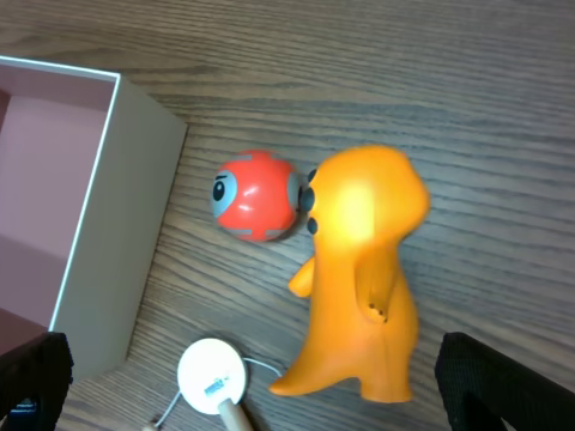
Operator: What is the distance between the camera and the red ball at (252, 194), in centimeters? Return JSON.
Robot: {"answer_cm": 22.8}
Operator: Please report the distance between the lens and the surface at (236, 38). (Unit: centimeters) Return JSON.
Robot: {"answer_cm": 30.2}
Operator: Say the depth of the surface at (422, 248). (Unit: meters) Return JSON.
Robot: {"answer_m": 0.261}
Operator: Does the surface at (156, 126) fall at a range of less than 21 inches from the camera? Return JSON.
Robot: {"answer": true}
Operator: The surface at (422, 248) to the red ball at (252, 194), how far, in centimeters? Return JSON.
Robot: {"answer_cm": 11.7}
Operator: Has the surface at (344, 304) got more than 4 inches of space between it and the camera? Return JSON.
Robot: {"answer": true}
